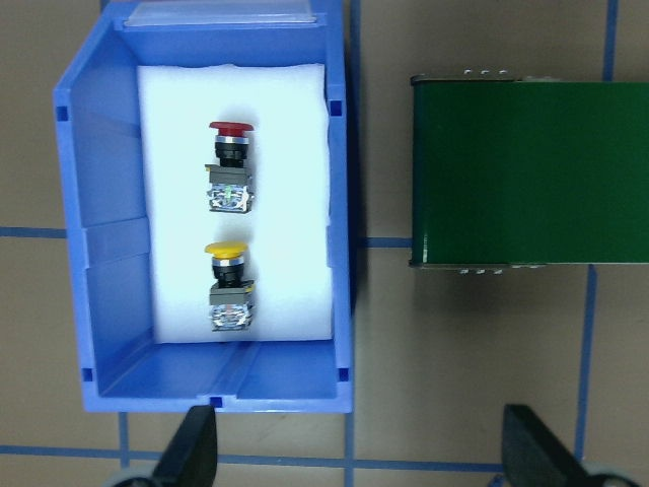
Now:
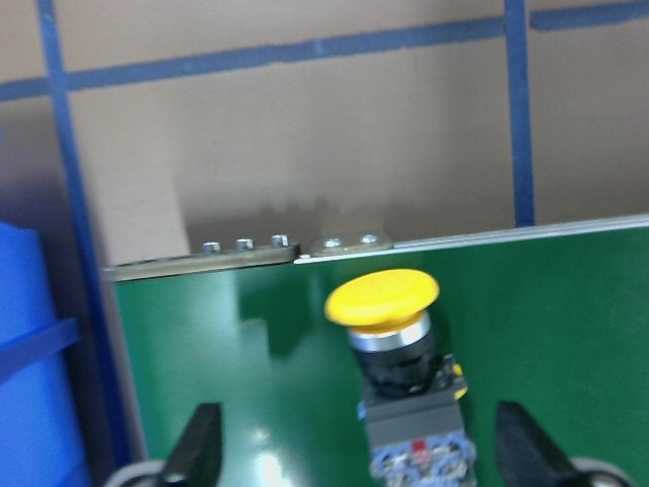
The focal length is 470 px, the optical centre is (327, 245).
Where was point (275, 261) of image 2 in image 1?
[508, 79]
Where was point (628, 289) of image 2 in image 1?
out of view
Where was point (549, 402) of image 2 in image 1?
[625, 165]
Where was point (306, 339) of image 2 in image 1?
[515, 121]
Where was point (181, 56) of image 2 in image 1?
out of view
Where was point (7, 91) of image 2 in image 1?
out of view
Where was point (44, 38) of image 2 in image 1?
out of view
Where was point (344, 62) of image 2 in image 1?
out of view
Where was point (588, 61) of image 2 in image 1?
out of view
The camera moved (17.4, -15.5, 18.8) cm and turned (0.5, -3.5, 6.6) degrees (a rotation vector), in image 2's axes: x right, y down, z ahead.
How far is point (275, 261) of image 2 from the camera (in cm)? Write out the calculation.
In image 1: (508, 79)
Lens distortion: small
Corrected for the turn = (508, 79) rotated by (-0.5, 3.5, -6.6) degrees = (520, 58)
Shift in x = 520 - 275 = 245 px
Pixels from centre = 520 - 327 = 193 px
Depth = (focal length * move right - pixels from centre * move ahead) / shift = (470 * 17.4 - 193 * 18.8) / 245 = (8178 - 3628.4) / 245 = 4549.6 / 245 = 18.6 cm
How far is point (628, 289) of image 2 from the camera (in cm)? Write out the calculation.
In image 1: out of view, so can't triangulate
Estimated depth ≈ 17.9 cm
